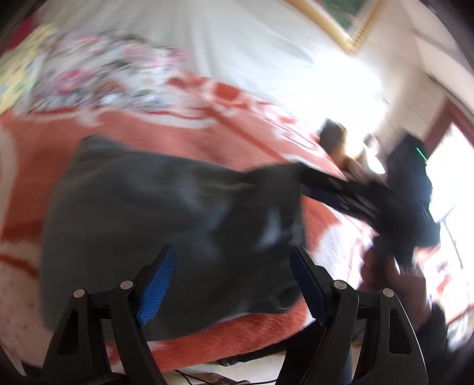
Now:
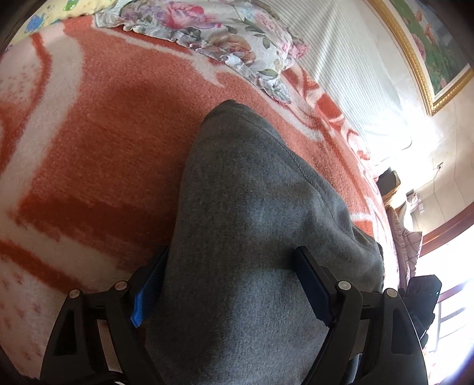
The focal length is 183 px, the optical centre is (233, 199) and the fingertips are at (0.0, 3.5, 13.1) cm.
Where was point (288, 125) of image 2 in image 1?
[164, 127]
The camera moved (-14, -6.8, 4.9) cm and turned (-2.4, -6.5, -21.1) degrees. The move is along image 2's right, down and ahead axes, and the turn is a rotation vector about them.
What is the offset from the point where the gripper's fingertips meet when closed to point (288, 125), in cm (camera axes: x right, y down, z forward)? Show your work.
Same point in image 1: (164, 127)
Lens distortion: too large to triangulate
Depth ≈ 30.0 cm
Right of the camera ≈ 9.9 cm
Down from the camera ≈ -13.5 cm
From the fingertips = (right, down, depth) − fingertips = (9.9, -13.5, 30.0) − (0.0, 3.5, 13.1) = (9.9, -17.0, 16.9) cm
Between the fingers? no
